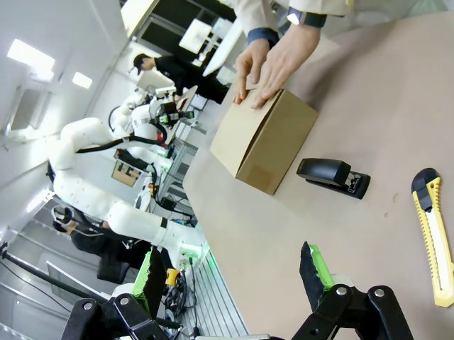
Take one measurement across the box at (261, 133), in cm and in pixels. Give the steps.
Physical size: about 17.9 cm
Edges: (236, 177), (286, 90)
Size in pixels = sqrt((286 - 236)^2 + (177 - 90)^2) = 100 px
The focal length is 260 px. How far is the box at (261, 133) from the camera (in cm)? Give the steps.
Depth = focal length * physical size / size in pixels = 260 * 17.9 / 100 = 46.5 cm
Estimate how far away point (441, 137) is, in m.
0.217
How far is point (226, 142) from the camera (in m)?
0.555
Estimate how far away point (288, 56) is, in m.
0.392
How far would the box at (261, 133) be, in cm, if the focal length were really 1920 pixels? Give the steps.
Depth = focal length * physical size / size in pixels = 1920 * 17.9 / 100 = 343.7 cm
